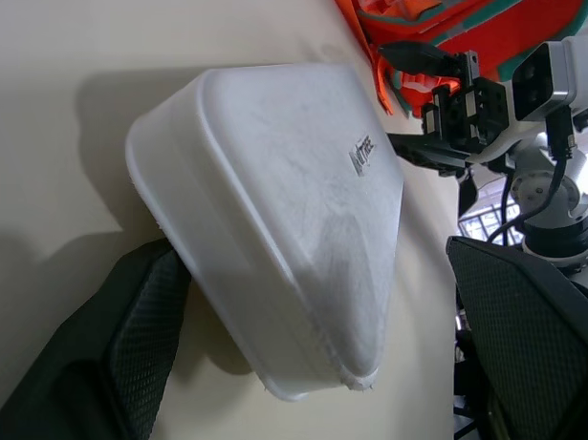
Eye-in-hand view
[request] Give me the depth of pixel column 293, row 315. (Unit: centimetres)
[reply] Depth: 7.8 centimetres.
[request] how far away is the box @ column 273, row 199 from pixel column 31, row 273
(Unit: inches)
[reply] approx 2.0 inches
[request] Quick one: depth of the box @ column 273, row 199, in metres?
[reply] Close to 0.076 metres.
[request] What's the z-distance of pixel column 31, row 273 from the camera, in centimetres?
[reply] 7.4 centimetres or so.
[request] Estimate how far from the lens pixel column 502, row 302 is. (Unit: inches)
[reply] Close to 3.0 inches.
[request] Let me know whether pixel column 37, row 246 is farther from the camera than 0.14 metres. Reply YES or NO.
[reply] NO.
